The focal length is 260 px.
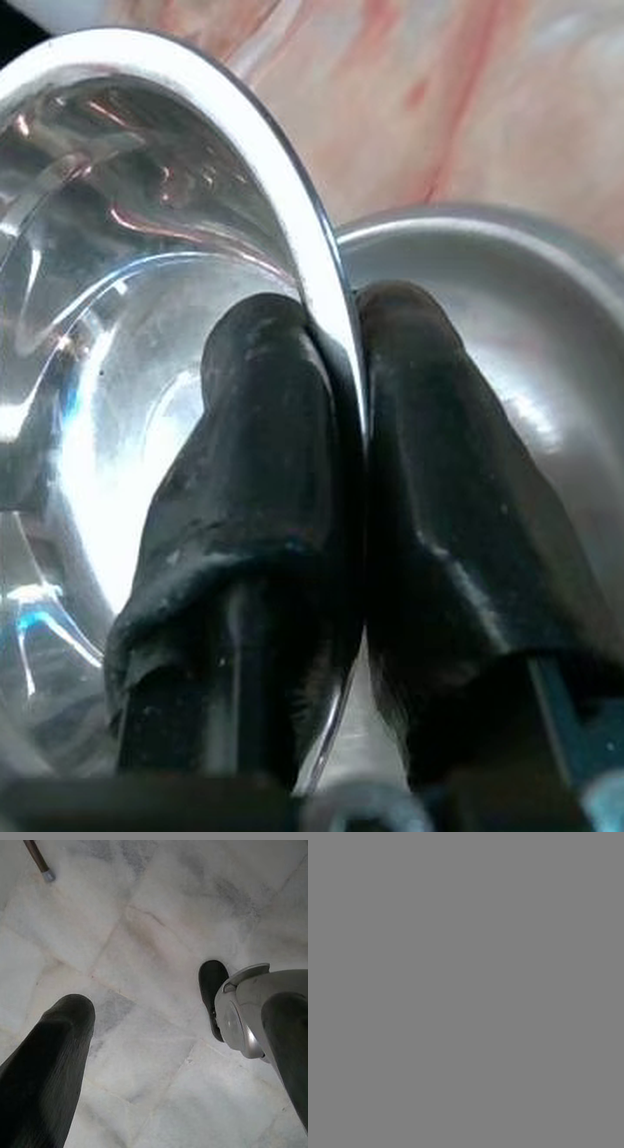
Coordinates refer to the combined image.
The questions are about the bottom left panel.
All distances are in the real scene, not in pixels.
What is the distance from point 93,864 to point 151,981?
1.000ft

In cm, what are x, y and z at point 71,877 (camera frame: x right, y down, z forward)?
(-19.2, -27.3, 60.7)

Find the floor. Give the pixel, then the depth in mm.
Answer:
(146, 943), 605 mm

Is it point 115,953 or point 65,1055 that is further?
point 115,953

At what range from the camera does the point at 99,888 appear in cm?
60.2

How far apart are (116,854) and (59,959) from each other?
28.0 centimetres

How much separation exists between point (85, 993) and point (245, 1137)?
1.728 ft

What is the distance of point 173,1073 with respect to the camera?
63.6 cm

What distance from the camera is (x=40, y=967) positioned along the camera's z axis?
2.123ft

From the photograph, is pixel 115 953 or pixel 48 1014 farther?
pixel 115 953

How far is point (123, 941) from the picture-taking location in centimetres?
61.1

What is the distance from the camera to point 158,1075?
2.105ft

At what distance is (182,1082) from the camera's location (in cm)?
63.5

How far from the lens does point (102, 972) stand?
62.8cm

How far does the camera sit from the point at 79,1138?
2.272 ft

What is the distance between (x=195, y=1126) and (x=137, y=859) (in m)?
0.653

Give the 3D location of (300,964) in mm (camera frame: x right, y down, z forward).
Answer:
(323, -66, 566)
